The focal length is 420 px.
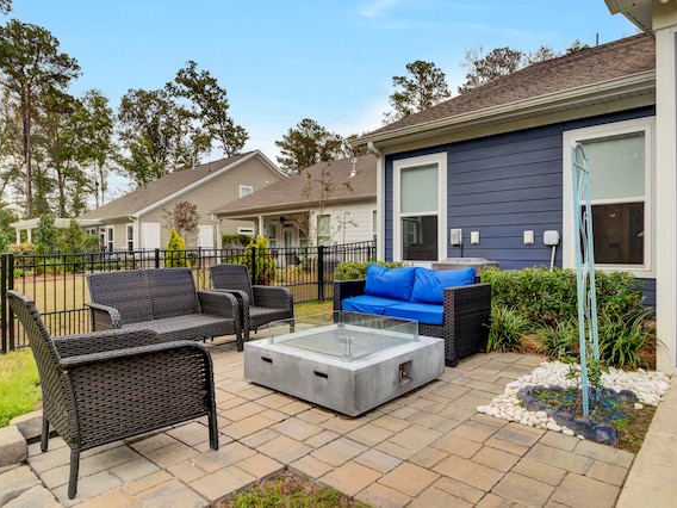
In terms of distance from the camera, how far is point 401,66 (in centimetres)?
2224

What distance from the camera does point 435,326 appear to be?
4.19m

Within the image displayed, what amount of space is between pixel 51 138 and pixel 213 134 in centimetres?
940

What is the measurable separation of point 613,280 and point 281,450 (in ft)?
12.6

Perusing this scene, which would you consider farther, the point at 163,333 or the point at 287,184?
the point at 287,184

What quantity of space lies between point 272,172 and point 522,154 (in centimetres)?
1749

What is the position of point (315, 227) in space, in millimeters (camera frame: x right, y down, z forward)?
(-782, -903, 14076)

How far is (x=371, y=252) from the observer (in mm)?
10924

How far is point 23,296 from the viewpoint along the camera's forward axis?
2.10 m

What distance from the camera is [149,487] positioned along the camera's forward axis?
2033 millimetres

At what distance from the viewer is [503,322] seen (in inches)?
185

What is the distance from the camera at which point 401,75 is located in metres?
22.7

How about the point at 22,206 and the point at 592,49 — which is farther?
the point at 22,206

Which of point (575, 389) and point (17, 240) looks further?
point (17, 240)

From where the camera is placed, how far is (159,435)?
262cm

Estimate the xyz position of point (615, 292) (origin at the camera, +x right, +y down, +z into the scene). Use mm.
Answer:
(2864, 400, 4340)

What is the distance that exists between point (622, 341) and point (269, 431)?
3.40 meters

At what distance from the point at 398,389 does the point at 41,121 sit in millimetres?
27843

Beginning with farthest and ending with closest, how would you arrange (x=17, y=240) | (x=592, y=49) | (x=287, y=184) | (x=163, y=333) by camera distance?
(x=17, y=240), (x=287, y=184), (x=592, y=49), (x=163, y=333)

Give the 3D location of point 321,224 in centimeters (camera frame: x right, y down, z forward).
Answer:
(-58, -97, 1393)

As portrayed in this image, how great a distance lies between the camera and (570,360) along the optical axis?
9.86ft

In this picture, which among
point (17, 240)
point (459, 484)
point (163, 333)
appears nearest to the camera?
point (459, 484)

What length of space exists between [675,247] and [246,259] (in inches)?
261
